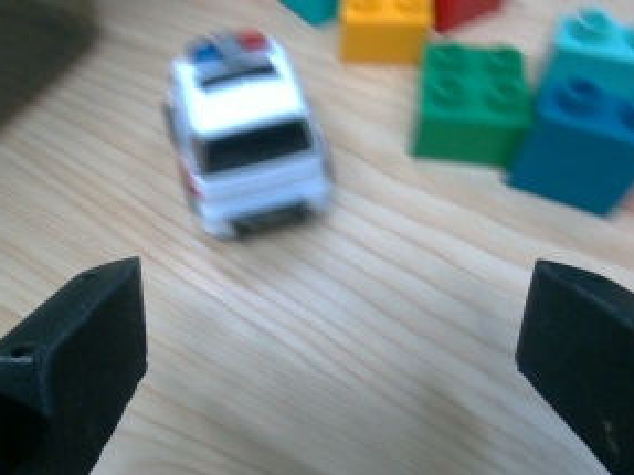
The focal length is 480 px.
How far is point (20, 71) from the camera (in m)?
0.19
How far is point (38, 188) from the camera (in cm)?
15.9
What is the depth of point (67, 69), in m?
0.19
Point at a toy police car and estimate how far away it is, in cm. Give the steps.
Position in the image: (248, 131)
Edges: (219, 32), (267, 213)
Apparent span = sqrt((267 - 219)^2 + (213 - 32)^2) = 187 px
True span ≈ 5.1 cm
Depth = focal length * true span / apparent span = 480 * 5.1 / 187 = 13.1 cm
